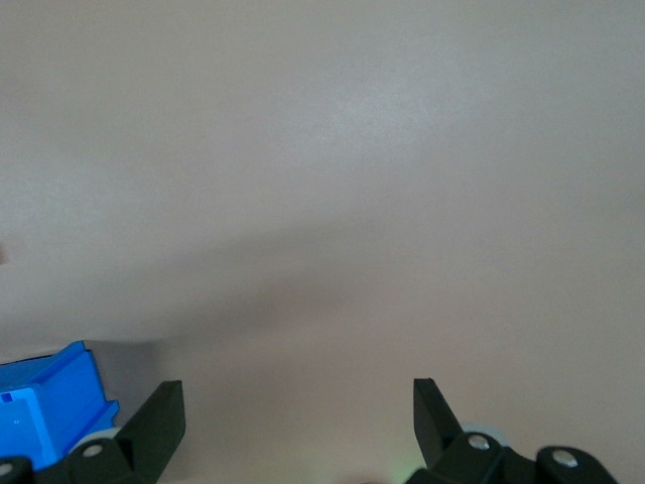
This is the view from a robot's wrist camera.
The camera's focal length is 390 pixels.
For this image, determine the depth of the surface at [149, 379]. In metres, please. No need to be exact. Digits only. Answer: 0.66
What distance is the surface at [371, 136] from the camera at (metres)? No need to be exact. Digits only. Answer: 0.58
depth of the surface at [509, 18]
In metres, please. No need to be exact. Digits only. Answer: 0.54
